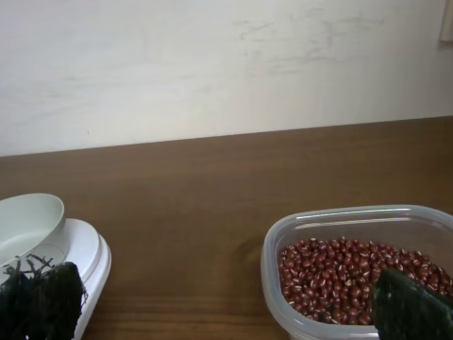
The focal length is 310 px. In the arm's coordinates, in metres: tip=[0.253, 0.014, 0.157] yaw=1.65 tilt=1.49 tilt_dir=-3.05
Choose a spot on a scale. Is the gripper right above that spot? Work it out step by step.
Scale: pixel (89, 254)
Going straight down, the gripper lands: below the image
Gap right in the image: about -0.164 m
Gap up in the image: about 0.162 m
Image right, in the arm's axes = (cos(yaw), sin(yaw)) = (cos(1.65), sin(1.65)) = (-0.079, 0.997)
Image up, in the arm's axes = (-sin(yaw), cos(yaw)) = (-0.997, -0.079)
Move = gap right * image right + gap up * image up = -0.164 * (-0.079, 0.997) + 0.162 * (-0.997, -0.079) = (-0.149, -0.176) m
Goal = tip + move = (0.253, 0.014) + (-0.149, -0.176) = (0.104, -0.162) m
Length of the move = sqrt((-0.149)^2 + (-0.176)^2) = 0.231 m
Lined up (within 0.02 m)? 0.231 >= 0.02, so no
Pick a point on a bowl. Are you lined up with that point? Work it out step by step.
Bowl: pixel (11, 229)
Going straight down, the gripper lands: below the image
Gap right in the image: about -0.256 m
Gap up in the image: about 0.189 m
Image right, in the arm's axes = (cos(yaw), sin(yaw)) = (cos(1.65), sin(1.65)) = (-0.079, 0.997)
Image up, in the arm's axes = (-sin(yaw), cos(yaw)) = (-0.997, -0.079)
Move = gap right * image right + gap up * image up = -0.256 * (-0.079, 0.997) + 0.189 * (-0.997, -0.079) = (-0.168, -0.270) m
Goal = tip + move = (0.253, 0.014) + (-0.168, -0.270) = (0.085, -0.256) m
Length of the move = sqrt((-0.168)^2 + (-0.270)^2) = 0.318 m
Lined up (within 0.02 m)? 0.318 >= 0.02, so no
